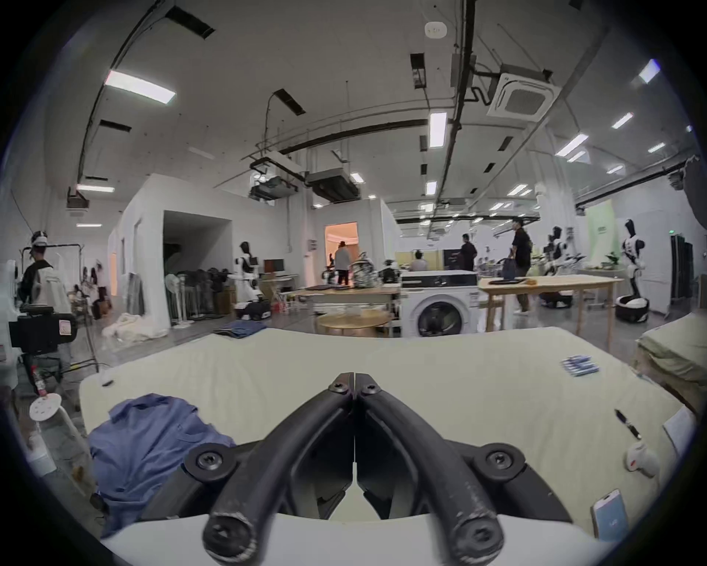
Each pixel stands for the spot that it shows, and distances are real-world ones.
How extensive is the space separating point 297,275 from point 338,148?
476.0 centimetres

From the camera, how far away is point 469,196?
7943 millimetres

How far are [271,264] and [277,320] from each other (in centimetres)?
234.1

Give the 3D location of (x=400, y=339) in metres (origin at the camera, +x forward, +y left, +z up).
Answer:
(1.014, -0.239, -0.284)

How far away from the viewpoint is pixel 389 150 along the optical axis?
6.721m

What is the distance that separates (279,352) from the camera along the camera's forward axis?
880mm

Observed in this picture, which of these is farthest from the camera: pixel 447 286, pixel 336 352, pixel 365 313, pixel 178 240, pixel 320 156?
pixel 320 156

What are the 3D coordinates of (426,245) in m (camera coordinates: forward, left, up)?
(8.374, -3.091, 1.580)

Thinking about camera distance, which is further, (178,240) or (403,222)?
(403,222)

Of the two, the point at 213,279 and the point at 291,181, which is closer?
the point at 213,279

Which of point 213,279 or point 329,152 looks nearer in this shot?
point 213,279

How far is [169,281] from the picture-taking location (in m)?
3.075

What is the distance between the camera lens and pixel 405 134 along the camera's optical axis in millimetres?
5678

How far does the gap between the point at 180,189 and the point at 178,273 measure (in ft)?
6.054

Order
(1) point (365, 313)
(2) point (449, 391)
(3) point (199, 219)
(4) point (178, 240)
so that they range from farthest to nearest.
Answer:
(4) point (178, 240), (3) point (199, 219), (1) point (365, 313), (2) point (449, 391)

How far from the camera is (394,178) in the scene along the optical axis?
27.237ft

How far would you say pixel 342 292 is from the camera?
1.780m

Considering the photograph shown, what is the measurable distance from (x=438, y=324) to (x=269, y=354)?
1218 mm

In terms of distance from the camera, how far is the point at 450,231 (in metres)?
8.027

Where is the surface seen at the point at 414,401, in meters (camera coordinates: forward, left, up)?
(0.506, -0.168, -0.326)

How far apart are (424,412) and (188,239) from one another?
295.41 inches

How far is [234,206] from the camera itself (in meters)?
4.745

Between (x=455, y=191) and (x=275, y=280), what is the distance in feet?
27.027
